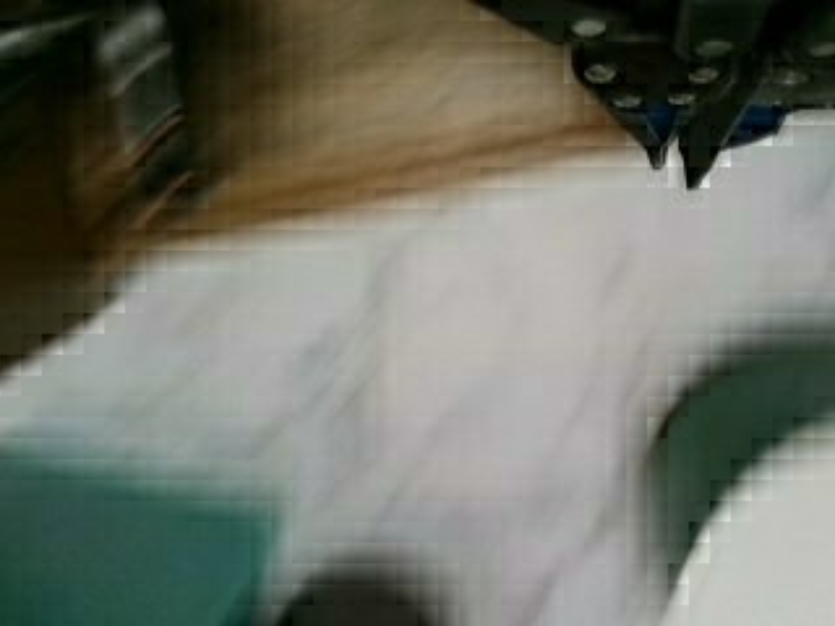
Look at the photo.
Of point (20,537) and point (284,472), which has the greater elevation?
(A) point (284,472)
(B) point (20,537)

(B) point (20,537)

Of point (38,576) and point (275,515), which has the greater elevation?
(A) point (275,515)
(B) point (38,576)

(B) point (38,576)

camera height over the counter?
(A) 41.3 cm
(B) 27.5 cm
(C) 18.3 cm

(B) 27.5 cm

